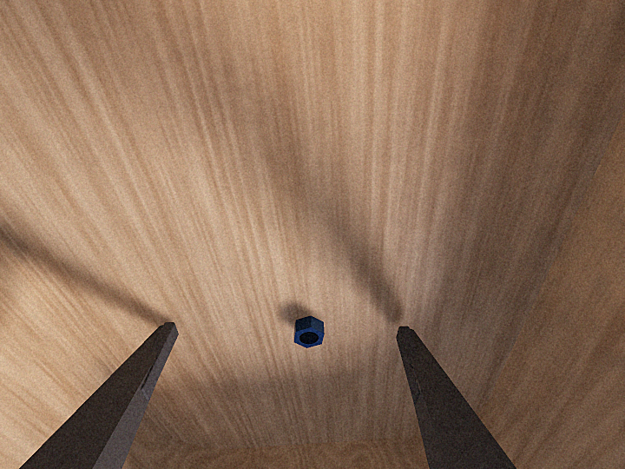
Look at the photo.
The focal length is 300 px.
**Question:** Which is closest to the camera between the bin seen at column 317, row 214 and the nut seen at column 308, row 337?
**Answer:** bin

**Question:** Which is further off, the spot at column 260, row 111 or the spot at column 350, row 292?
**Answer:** spot at column 350, row 292

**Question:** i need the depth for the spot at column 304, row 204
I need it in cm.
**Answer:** 10.2

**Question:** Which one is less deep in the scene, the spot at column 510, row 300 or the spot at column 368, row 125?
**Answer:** spot at column 368, row 125

